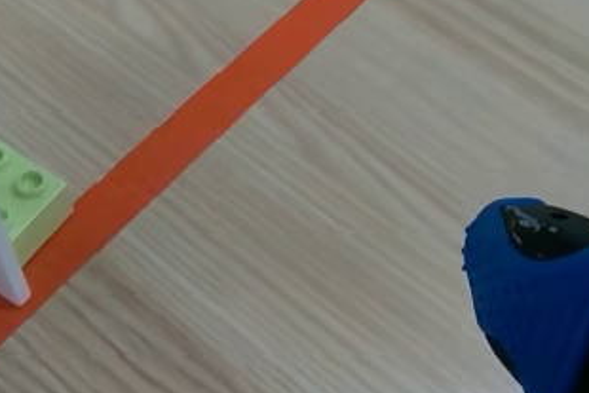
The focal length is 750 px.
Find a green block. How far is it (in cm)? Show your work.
Location: (35, 202)
Edges: (4, 144), (49, 234)
Apparent span = sqrt((49 - 4)**2 + (234 - 144)**2) = 101 px
True span ~ 3.5 cm
Depth = focal length * true span / apparent span = 750 * 3.5 / 101 = 26.0 cm
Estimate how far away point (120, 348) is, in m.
0.236
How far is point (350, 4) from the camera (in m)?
0.306
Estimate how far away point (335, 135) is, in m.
0.276
